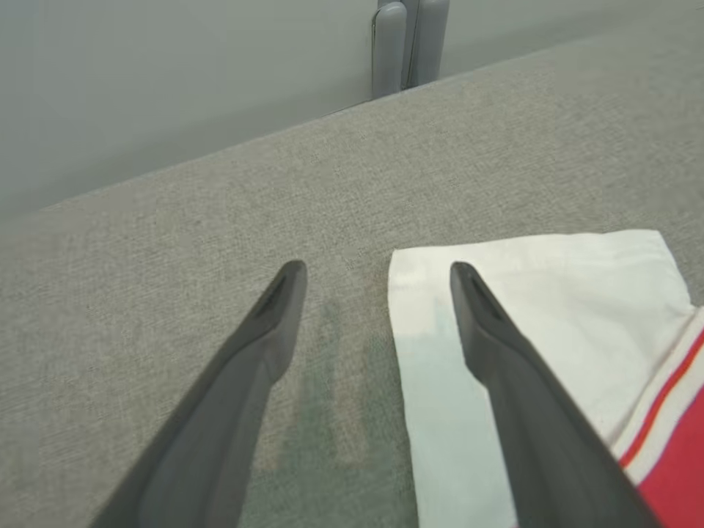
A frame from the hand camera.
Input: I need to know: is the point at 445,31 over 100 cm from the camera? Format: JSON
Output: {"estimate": false}
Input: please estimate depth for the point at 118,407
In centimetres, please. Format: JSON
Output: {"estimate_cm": 15.7}
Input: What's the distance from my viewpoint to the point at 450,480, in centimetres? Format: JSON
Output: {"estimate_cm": 13.5}
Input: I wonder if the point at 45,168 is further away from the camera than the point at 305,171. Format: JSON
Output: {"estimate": true}
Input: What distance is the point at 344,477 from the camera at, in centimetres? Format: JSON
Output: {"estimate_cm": 13.9}
